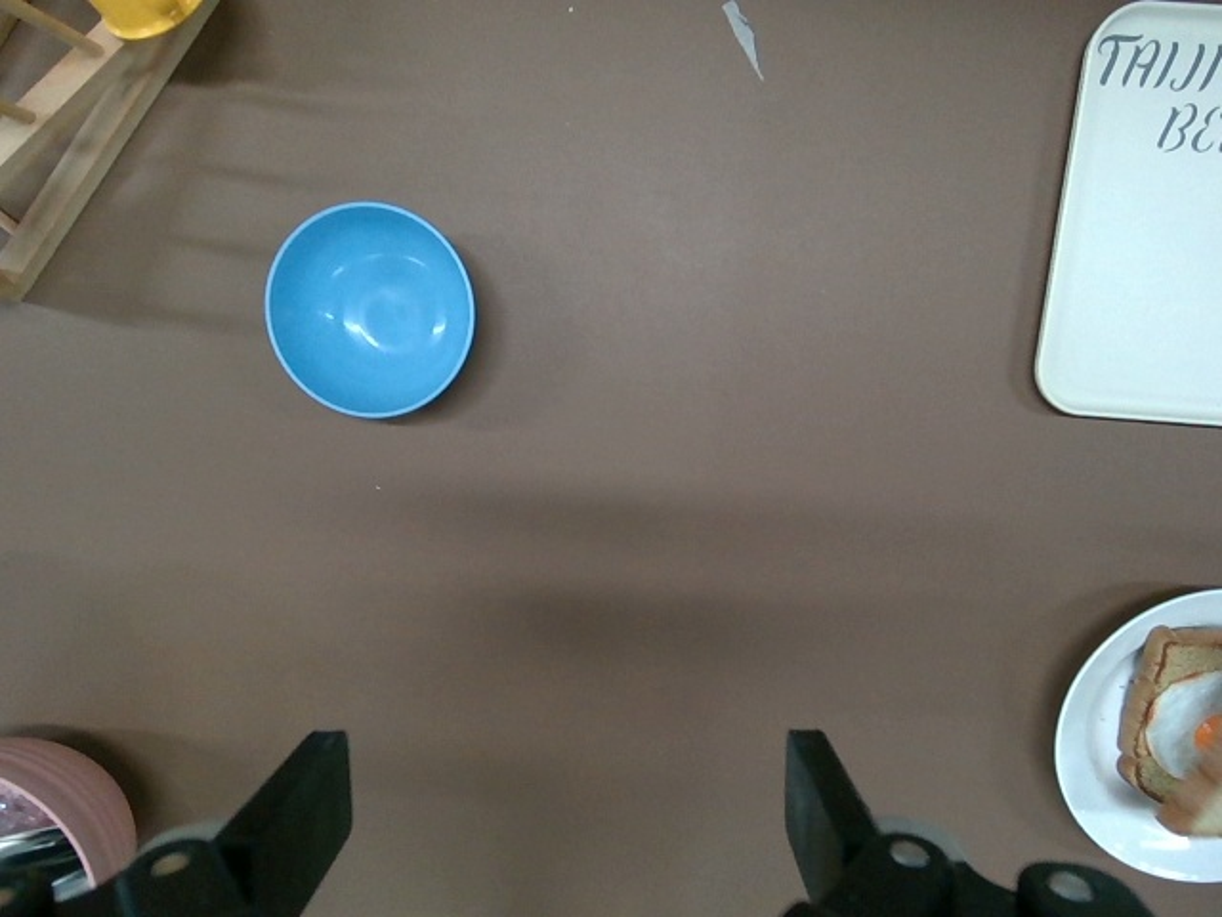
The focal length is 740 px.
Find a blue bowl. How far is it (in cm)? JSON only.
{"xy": [369, 310], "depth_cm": 50.5}
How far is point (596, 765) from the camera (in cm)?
56.2
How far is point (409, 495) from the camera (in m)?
0.535
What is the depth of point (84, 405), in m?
0.532
